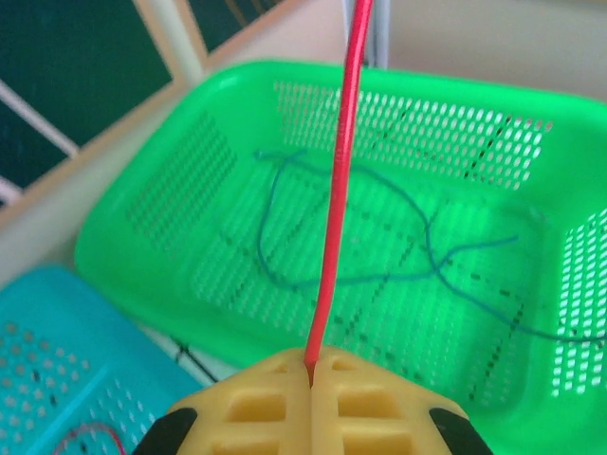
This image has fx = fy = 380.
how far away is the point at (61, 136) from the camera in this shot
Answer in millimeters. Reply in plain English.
It's 293 millimetres away.

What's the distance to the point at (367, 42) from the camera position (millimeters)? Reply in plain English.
Close to 505 millimetres.

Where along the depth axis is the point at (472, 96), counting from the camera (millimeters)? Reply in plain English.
Around 298 millimetres.

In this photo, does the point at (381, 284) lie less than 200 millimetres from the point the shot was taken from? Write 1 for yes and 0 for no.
0

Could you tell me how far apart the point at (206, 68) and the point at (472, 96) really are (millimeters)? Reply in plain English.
246 millimetres

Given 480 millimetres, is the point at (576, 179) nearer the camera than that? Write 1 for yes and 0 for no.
1

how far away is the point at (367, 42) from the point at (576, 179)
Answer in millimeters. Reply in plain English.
About 332 millimetres apart.

